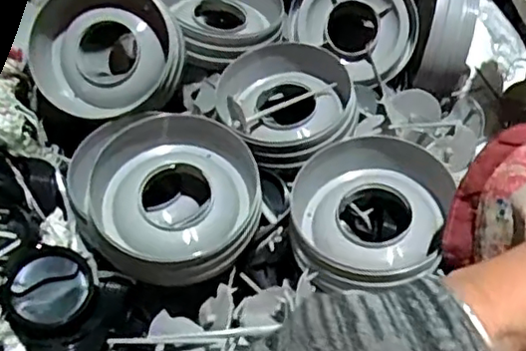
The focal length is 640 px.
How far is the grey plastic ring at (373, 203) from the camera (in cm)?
60.9
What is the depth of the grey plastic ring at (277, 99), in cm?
72.8
